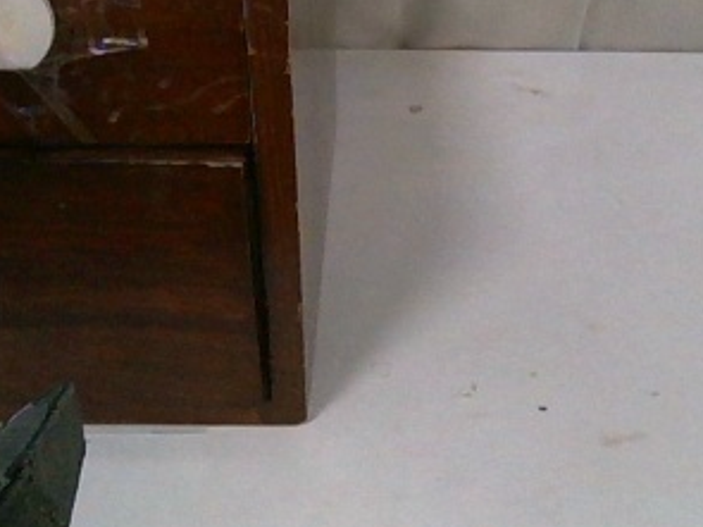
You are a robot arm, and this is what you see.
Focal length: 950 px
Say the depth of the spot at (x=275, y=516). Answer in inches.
12.9 in
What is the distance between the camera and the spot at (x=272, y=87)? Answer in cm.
27.1 cm
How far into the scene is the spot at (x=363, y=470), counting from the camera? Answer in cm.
34.3 cm
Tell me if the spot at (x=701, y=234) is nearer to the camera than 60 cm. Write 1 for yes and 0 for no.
1
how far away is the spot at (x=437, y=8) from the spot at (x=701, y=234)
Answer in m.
0.251 m
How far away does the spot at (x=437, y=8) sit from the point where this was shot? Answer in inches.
24.6 in
